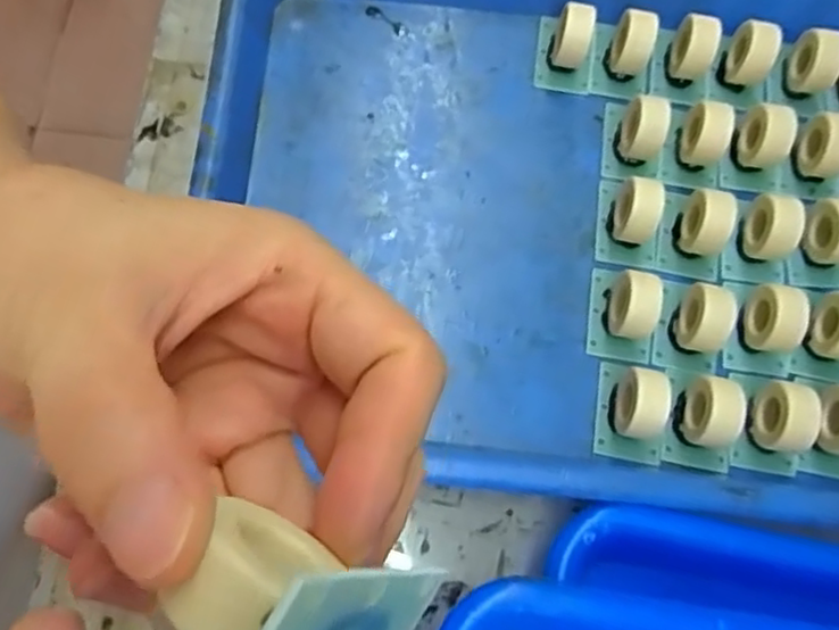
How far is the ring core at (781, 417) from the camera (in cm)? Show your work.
Opposite edges: (749, 416), (822, 416)
Physical size ~ 2.9 cm
Size in the image = 822 - 749 = 73 px
Focal length ~ 740 px
Distance from the camera = focal length * physical size / size in the image = 740 * 2.9 / 73 = 29.4 cm
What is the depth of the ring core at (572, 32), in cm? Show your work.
Opposite edges: (580, 2), (564, 70)
Physical size ~ 3.3 cm
Size in the image = sqrt((580 - 564)**2 + (70 - 2)**2) = 70 px
Distance from the camera = focal length * physical size / size in the image = 740 * 3.3 / 70 = 34.9 cm
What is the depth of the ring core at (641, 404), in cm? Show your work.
Opposite edges: (641, 367), (641, 441)
Physical size ~ 2.9 cm
Size in the image = 441 - 367 = 74 px
Distance from the camera = focal length * physical size / size in the image = 740 * 2.9 / 74 = 29.0 cm
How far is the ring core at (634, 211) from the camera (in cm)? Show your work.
Opposite edges: (635, 176), (635, 246)
Physical size ~ 3.0 cm
Size in the image = 246 - 176 = 70 px
Distance from the camera = focal length * physical size / size in the image = 740 * 3.0 / 70 = 31.7 cm
